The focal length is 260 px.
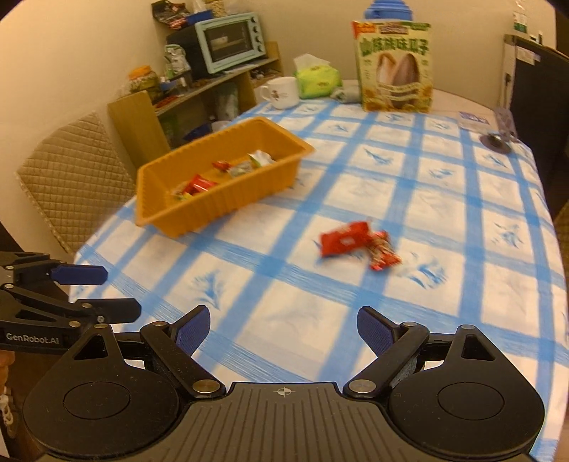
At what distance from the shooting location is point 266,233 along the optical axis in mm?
354

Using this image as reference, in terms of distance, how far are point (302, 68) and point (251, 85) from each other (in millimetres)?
610

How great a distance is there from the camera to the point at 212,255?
345 millimetres

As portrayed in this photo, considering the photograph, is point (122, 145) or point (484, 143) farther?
point (122, 145)

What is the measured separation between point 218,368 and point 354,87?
0.752 m

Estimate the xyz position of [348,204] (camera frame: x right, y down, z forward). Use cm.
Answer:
(9.1, -5.9, 36.6)

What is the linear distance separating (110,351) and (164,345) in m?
0.018

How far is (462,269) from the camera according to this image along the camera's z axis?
0.261 metres

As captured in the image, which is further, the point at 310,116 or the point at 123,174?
the point at 123,174

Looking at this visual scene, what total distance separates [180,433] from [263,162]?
1.435 ft

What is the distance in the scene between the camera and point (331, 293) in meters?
0.278

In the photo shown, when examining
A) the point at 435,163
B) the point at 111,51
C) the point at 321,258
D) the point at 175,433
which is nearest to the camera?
the point at 175,433

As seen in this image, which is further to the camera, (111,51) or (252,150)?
(111,51)

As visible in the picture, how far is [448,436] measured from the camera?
3.5 cm

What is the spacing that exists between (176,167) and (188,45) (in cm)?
98.6

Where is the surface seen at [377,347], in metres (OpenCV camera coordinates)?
(0.041, 0.044, 0.104)

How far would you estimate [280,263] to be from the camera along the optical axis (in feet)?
1.038

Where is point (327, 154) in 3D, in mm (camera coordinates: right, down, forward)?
(81, -169, 467)

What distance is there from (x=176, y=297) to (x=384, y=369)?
294 mm

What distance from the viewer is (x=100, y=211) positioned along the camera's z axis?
2.990 ft

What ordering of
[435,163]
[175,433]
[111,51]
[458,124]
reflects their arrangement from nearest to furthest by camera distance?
1. [175,433]
2. [435,163]
3. [458,124]
4. [111,51]

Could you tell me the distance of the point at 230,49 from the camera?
3.571ft

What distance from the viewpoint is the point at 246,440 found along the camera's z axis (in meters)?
0.041
